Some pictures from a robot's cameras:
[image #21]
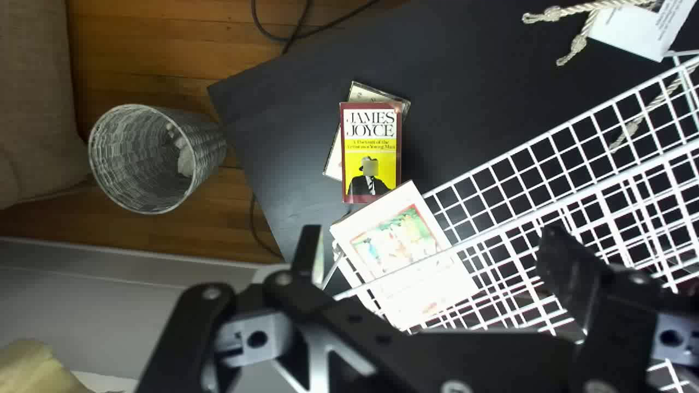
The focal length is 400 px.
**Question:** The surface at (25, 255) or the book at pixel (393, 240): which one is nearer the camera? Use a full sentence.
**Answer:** Out of the surface at (25, 255) and the book at pixel (393, 240), closest to the camera is the book at pixel (393, 240).

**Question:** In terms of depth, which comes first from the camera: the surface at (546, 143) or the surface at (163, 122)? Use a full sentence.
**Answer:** From the camera's viewpoint, the closer of the surface at (546, 143) and the surface at (163, 122) is the surface at (546, 143).

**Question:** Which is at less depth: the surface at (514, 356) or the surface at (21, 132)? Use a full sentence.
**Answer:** Of the two, the surface at (514, 356) and the surface at (21, 132), the one nearest the camera is the surface at (514, 356).

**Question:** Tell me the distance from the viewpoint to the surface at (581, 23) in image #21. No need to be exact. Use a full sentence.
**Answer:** The surface at (581, 23) in image #21 appears at a camera distance of 25 inches.

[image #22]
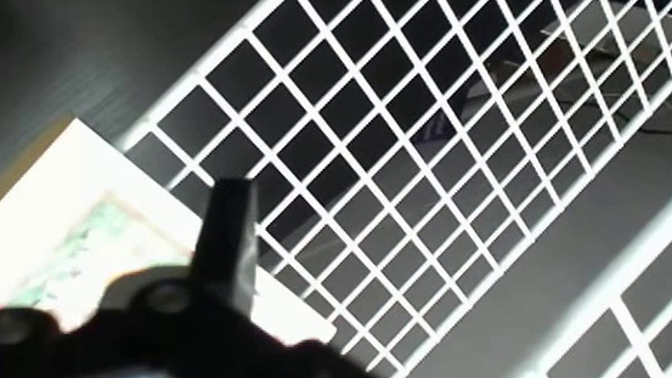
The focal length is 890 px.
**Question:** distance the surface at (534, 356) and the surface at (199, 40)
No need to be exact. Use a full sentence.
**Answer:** The direct distance between the surface at (534, 356) and the surface at (199, 40) works out to 16 inches.

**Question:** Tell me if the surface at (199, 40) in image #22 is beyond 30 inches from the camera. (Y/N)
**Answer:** N

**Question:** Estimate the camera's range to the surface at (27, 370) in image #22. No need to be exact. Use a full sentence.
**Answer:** The distance between the lens and the surface at (27, 370) in image #22 is 4 inches.

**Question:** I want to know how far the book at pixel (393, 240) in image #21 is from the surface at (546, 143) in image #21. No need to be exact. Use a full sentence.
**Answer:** Measured in 3D, the distance from the book at pixel (393, 240) in image #21 to the surface at (546, 143) in image #21 is 13 inches.

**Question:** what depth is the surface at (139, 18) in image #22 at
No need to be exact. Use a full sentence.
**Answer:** The range from the camera to the surface at (139, 18) in image #22 is 21 inches.

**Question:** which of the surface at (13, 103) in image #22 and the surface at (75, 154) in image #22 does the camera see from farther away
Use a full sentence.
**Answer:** Seen from the camera, of the surface at (13, 103) in image #22 and the surface at (75, 154) in image #22 the further one is the surface at (13, 103) in image #22.

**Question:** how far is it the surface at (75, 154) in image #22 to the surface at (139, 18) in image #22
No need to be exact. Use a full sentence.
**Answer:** The surface at (75, 154) in image #22 and the surface at (139, 18) in image #22 sit about 9 inches from each other.

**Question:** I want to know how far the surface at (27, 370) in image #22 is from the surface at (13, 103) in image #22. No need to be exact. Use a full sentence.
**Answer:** The vector from the surface at (27, 370) in image #22 to the surface at (13, 103) in image #22 has a length of 18 inches.

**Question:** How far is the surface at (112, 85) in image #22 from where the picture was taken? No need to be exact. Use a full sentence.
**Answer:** The distance between the lens and the surface at (112, 85) in image #22 is 22 inches.

